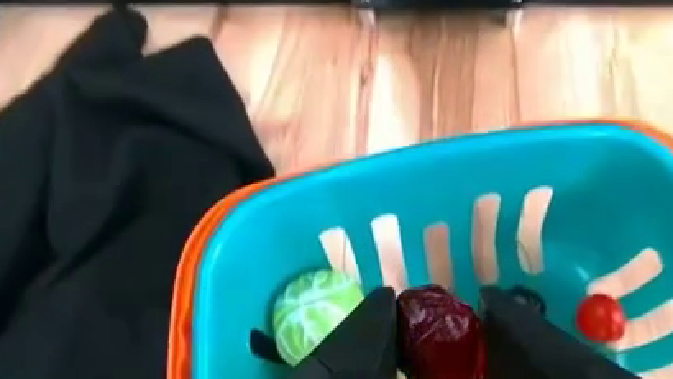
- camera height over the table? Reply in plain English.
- The camera is 29.5 centimetres above the table.
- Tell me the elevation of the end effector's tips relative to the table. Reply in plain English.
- The tool tip's height over the table is 18.8 centimetres.
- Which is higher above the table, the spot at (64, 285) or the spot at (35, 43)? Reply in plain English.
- Of the spot at (64, 285) and the spot at (35, 43), the spot at (64, 285) is higher.
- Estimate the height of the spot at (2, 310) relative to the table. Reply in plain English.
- Measured up from the table, the spot at (2, 310) is at 2.4 centimetres.
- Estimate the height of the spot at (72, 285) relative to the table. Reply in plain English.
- Relative to the table, the height of the spot at (72, 285) is 2.8 centimetres.
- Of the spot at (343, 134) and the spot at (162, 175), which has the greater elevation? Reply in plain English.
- The one that's higher is the spot at (162, 175).
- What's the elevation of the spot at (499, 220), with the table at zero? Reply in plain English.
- Measured up from the table, the spot at (499, 220) is at 3.6 centimetres.
